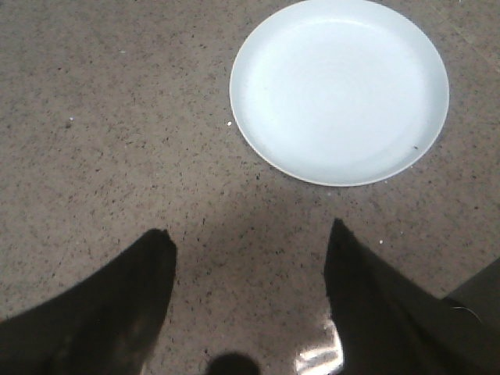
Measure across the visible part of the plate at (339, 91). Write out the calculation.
Actual size ≈ 18.2 cm
Edges: (230, 92), (448, 92)
Apparent size = 448 − 230 = 218 px
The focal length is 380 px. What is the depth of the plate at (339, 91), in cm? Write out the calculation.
Distance = focal length × actual size / apparent size = 380 × 18.2 / 218 = 31.7 cm
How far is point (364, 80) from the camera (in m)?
0.343
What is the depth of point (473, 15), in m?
0.359
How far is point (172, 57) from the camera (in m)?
0.370
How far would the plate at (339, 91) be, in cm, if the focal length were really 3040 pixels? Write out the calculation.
Distance = focal length × actual size / apparent size = 3040 × 18.2 / 218 = 253.8 cm
